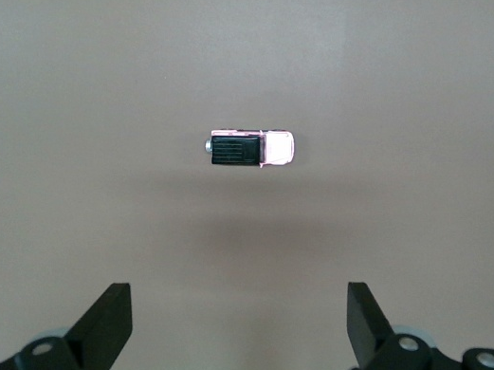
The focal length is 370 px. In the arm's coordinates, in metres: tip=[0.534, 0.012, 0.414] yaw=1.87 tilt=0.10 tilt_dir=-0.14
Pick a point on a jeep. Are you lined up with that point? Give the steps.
Jeep: pixel (251, 148)
Going straight down, the gripper lands at: (267, 146)
Gap right in the picture: about -0.023 m
Gap up in the picture: about 0.001 m
Picture right, in the arm's axes = (cos(yaw), sin(yaw)) = (cos(1.87), sin(1.87)) = (-0.295, 0.956)
Picture up, in the arm's axes = (-sin(yaw), cos(yaw)) = (-0.956, -0.295)
Move = gap right * picture right + gap up * picture up = -0.023 * (-0.295, 0.956) + 0.001 * (-0.956, -0.295) = (0.006, -0.022) m
New position = tip + move = (0.534, 0.012) + (0.006, -0.022) = (0.540, -0.010) m
Distance to move = sqrt(0.006^2 + (-0.022)^2) = 0.023 m
Lined up (within 0.02 m)? 0.023 >= 0.02, so no
